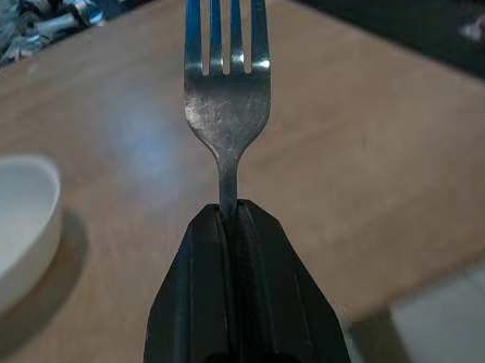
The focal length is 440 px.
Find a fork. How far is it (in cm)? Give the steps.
Location: (227, 105)
Endpoints: (184, 80), (269, 77)
Span in pixels = sqrt((269 - 184)**2 + (80 - 77)**2) = 85 px
Actual span ~ 2.3 cm
Distance from the camera = focal length * actual span / span in pixels = 440 * 2.3 / 85 = 11.9 cm
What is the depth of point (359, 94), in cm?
33.6
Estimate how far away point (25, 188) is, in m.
0.31
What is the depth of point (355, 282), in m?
0.22
